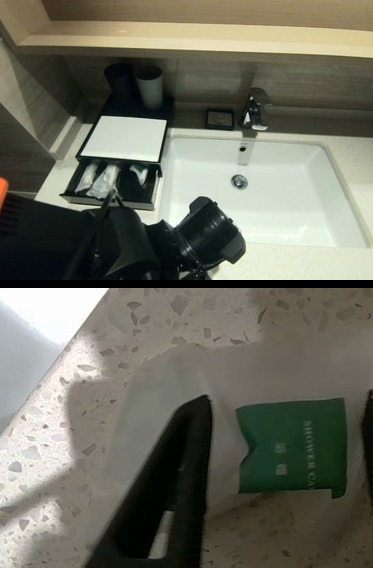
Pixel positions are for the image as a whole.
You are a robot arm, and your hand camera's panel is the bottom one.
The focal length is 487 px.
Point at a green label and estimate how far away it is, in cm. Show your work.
Pixel: (292, 446)
Edges: (248, 451), (346, 447)
Size in the image = sqrt((346 - 248)^2 + (451 - 447)^2) = 98 px
Actual size ≈ 2.5 cm
Depth = focal length * actual size / size in the image = 487 * 2.5 / 98 = 12.4 cm
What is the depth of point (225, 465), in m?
0.13
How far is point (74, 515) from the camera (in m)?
0.16
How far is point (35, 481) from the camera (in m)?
0.15
